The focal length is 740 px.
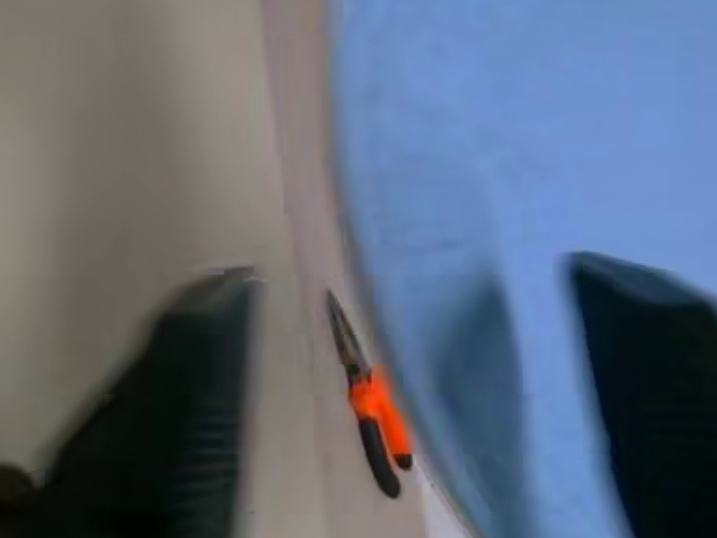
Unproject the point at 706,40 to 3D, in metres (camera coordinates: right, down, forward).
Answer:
(0.084, -0.055, 0.177)

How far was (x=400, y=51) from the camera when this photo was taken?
0.405 ft

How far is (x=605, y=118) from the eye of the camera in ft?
0.50

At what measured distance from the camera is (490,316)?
4.51 inches

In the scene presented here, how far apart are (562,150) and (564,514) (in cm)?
7.1

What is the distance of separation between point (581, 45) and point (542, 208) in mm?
44

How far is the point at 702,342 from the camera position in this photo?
0.08 meters

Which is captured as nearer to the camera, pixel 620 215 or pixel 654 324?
pixel 654 324

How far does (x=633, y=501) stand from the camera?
7.8 cm

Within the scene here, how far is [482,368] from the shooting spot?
0.11 meters

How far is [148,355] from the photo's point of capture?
0.08 m

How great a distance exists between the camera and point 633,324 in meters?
0.08

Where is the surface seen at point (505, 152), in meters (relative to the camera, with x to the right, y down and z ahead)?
(0.026, -0.021, 0.133)

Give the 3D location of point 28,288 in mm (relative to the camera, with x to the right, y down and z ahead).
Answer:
(-123, 7, 271)

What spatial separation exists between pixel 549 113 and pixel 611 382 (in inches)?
2.96

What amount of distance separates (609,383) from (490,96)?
69mm

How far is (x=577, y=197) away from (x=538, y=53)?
0.100ft

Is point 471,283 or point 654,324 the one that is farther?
point 471,283

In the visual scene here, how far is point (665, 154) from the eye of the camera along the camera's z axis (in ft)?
0.53

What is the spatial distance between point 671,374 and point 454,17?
0.08 m
